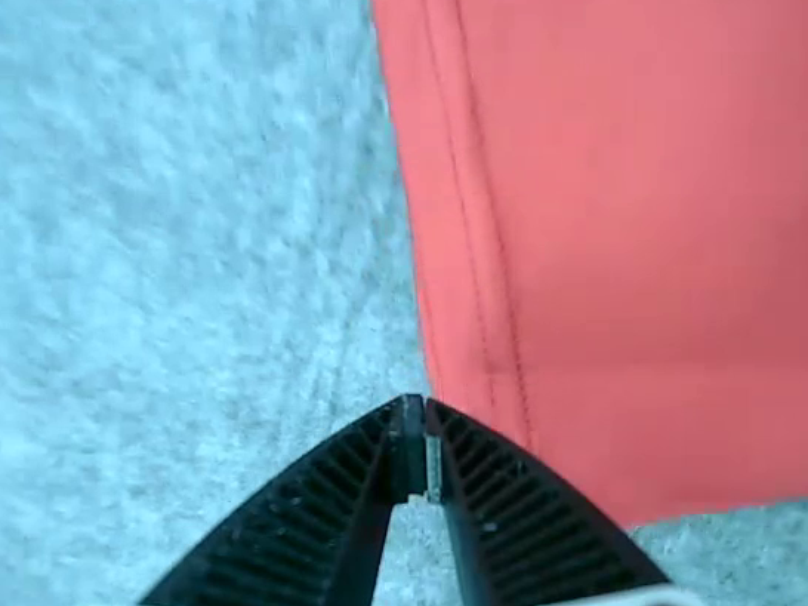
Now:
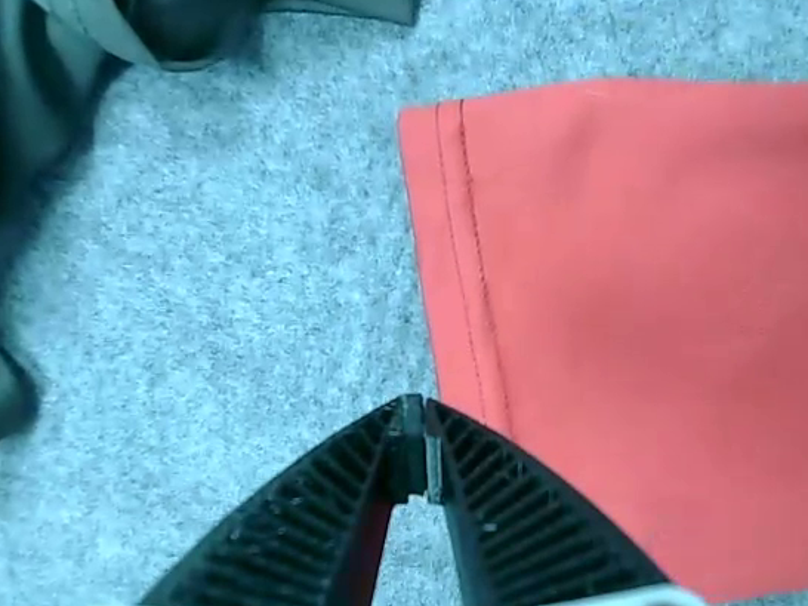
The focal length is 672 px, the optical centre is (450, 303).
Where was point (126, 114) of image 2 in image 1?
out of view
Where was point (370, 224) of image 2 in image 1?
[315, 16]
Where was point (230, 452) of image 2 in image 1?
[150, 324]
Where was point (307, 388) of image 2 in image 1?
[242, 241]
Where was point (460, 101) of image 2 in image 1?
out of view
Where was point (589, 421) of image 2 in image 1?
[602, 276]
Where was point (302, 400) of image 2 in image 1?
[238, 257]
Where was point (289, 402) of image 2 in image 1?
[221, 259]
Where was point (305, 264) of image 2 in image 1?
[230, 74]
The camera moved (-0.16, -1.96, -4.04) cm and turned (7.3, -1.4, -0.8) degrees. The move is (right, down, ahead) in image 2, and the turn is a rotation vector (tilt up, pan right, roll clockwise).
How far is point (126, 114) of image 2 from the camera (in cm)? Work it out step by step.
Match in image 1: out of view, so can't triangulate
Estimated depth: about 19.0 cm
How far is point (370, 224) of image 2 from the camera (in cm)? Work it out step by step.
Match in image 1: (315, 16)
Lens distortion: small
Corrected for the turn = (315, 16) rotated by (-7.3, 1.4, 0.8) degrees = (341, 112)
Parallax in y = 112 - 224 = -112 px
Pixels from centre = 112 - 303 = -191 px
Depth = (focal length * move down - pixels from centre * move ahead) / parallax = (672 * (-1.96) - (-191) * (-4.04)) / (-112) = (-1317.12 - 771.64) / (-112) = -2088.76 / (-112) = 18.6 cm
